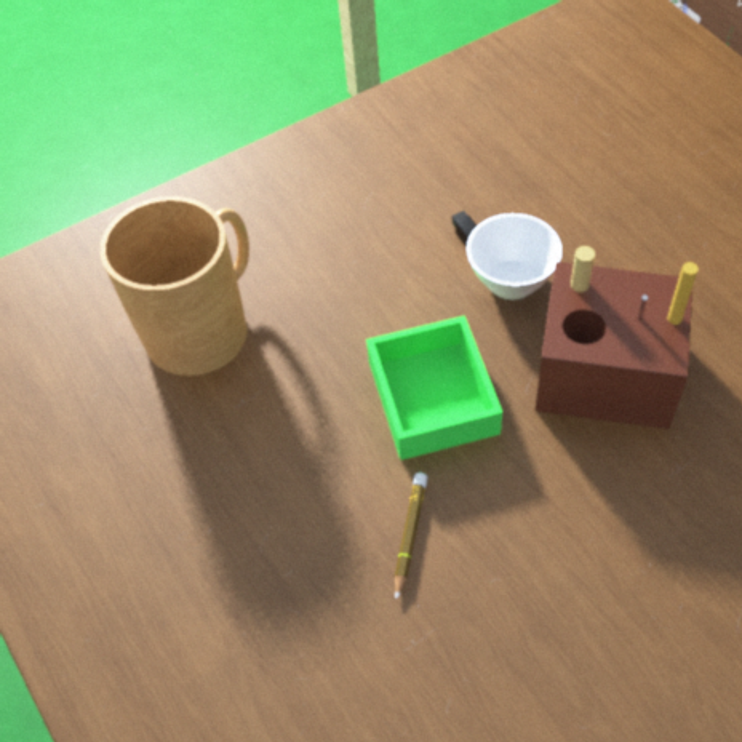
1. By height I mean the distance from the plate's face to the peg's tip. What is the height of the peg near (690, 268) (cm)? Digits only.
5.9
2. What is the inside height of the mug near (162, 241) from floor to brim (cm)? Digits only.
10.8
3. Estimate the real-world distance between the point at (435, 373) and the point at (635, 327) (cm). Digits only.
17.2
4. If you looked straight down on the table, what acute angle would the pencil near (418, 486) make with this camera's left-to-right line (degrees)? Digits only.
78
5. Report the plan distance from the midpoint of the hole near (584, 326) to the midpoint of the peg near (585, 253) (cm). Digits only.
4.2
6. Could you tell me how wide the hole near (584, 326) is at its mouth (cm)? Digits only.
3.4
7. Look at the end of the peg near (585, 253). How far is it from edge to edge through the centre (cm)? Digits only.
1.5
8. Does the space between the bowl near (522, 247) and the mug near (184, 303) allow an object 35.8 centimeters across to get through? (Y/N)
N.
